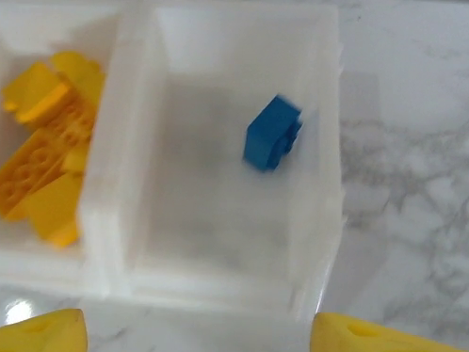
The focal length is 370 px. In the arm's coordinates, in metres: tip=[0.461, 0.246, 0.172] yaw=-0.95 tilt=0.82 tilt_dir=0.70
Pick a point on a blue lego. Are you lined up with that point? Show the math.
Blue lego: pixel (273, 132)
Where the gripper would land if lowered vertically: (219, 336)
Error right in the image ≈ 0.037 m
Error up in the image ≈ 0.119 m
Image right, in the arm's axes = (cos(yaw), sin(yaw)) = (cos(-0.95), sin(-0.95)) = (0.582, -0.813)
Image up, in the arm's axes = (-sin(yaw), cos(yaw)) = (0.813, 0.582)
Move = error right × image right + error up × image up = 0.037 × (0.582, -0.813) + 0.119 × (0.813, 0.582) = (0.118, 0.039) m
Target = tip + move = (0.461, 0.246) + (0.118, 0.039) = (0.579, 0.285) m
Distance to move = √(0.118² + 0.039²) = 0.124 m
Lined up (within 0.02 m)? 0.124 ≥ 0.02, so no
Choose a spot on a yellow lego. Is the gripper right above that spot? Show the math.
Yellow lego: pixel (51, 205)
Where the gripper would land if lowered vertically: (219, 336)
Error right in the image ≈ -0.106 m
Error up in the image ≈ 0.077 m
Image right, in the arm's axes = (cos(yaw), sin(yaw)) = (cos(-0.95), sin(-0.95)) = (0.582, -0.813)
Image up, in the arm's axes = (-sin(yaw), cos(yaw)) = (0.813, 0.582)
Move = error right × image right + error up × image up = -0.106 × (0.582, -0.813) + 0.077 × (0.813, 0.582) = (0.001, 0.131) m
Target = tip + move = (0.461, 0.246) + (0.001, 0.131) = (0.462, 0.377) m
Distance to move = √(0.001² + 0.131²) = 0.131 m
Lined up (within 0.02 m)? 0.131 ≥ 0.02, so no
